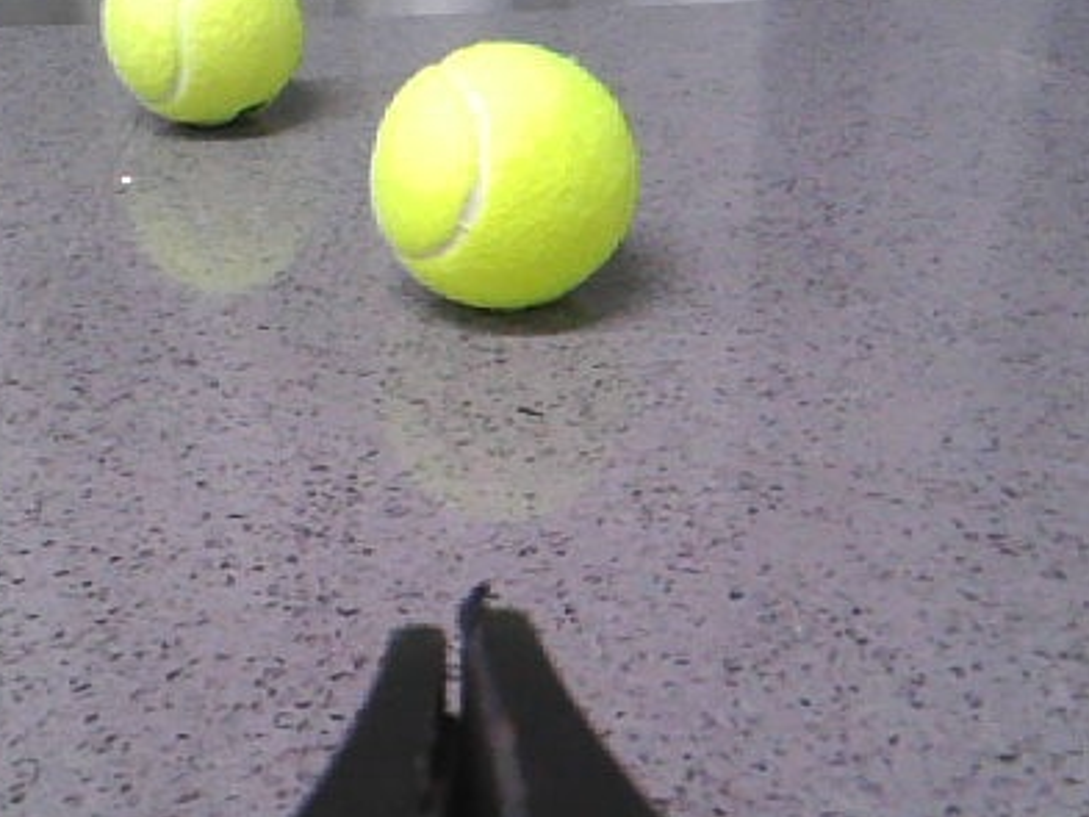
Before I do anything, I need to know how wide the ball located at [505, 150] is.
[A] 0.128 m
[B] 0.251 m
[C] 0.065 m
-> [C]
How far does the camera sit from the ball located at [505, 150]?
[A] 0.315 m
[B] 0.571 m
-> [A]
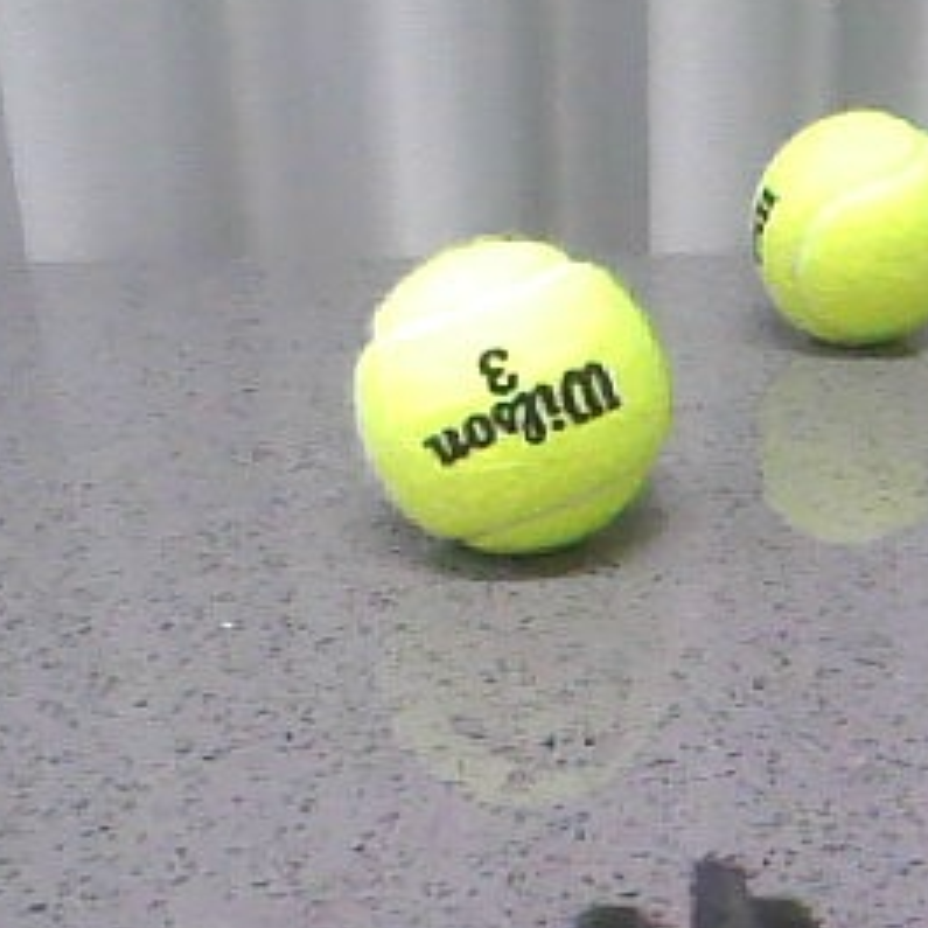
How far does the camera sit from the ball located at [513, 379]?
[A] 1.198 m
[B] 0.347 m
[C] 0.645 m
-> [B]
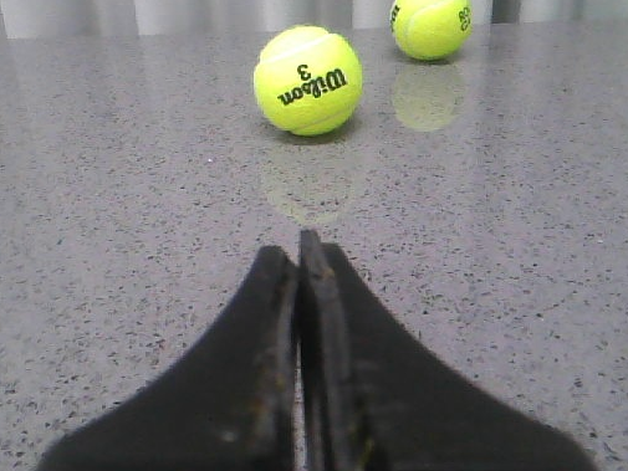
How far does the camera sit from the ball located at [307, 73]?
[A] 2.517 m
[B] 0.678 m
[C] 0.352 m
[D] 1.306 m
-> [C]
